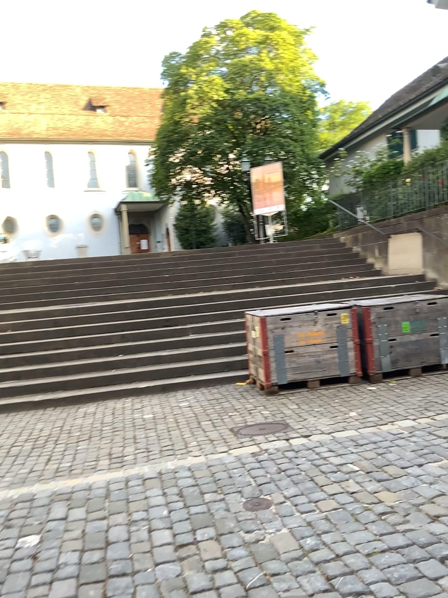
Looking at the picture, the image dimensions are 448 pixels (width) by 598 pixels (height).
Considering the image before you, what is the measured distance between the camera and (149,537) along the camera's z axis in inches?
111

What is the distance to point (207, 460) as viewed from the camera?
3982mm

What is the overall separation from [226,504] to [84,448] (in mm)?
1907

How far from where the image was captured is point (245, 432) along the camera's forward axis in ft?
15.1

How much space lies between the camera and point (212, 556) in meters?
2.56

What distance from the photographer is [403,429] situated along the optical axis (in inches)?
166

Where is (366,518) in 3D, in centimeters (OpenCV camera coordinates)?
(80, 126, 277)

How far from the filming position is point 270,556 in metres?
2.51

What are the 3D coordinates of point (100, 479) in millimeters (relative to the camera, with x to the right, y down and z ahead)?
(-942, 1430, 3811)

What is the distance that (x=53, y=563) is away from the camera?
2619 millimetres

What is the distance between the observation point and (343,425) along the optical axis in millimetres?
4512

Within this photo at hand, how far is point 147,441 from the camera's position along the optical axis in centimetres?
458

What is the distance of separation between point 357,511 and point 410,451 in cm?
108

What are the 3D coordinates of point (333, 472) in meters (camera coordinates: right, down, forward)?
(0.78, 1.26, 3.49)
